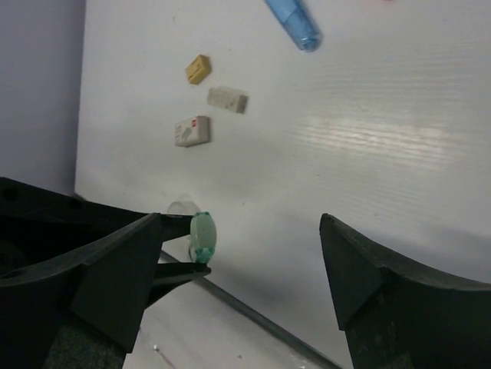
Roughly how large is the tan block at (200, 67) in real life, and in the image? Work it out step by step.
True span ≈ 3.8 cm
Edge pixels: (188, 80), (209, 59)
Span in pixels = sqrt((209 - 188)^2 + (80 - 59)^2) = 30 px
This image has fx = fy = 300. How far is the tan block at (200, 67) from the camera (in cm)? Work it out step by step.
Distance from the camera = focal length * true span / span in pixels = 300 * 3.8 / 30 = 38.0 cm
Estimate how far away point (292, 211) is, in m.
0.289
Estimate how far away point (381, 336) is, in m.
0.080
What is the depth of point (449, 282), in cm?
6.8
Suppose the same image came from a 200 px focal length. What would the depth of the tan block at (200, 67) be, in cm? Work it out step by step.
Distance from the camera = focal length * true span / span in pixels = 200 * 3.8 / 30 = 25.3 cm
